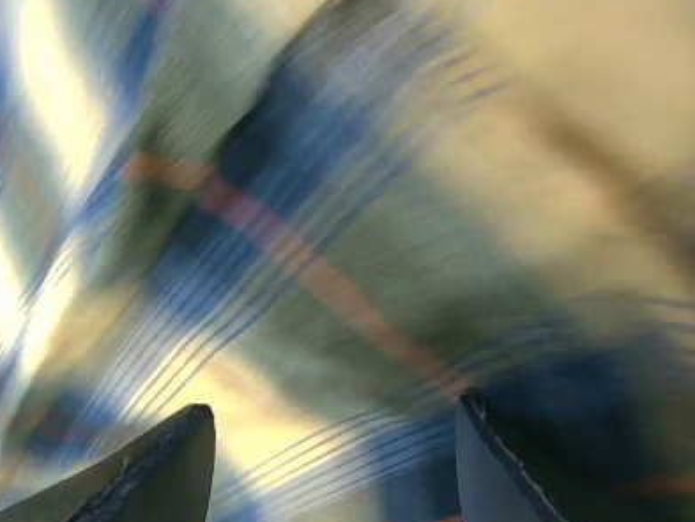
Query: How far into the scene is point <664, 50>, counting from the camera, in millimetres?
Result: About 98 mm.
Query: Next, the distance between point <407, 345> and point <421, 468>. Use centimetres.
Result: About 3.1 cm.
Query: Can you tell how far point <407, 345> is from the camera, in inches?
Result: About 5.6 in.
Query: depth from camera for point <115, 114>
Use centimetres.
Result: About 18.0 cm.
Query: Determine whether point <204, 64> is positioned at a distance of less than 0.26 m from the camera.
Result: Yes.
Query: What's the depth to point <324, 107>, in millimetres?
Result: About 134 mm.
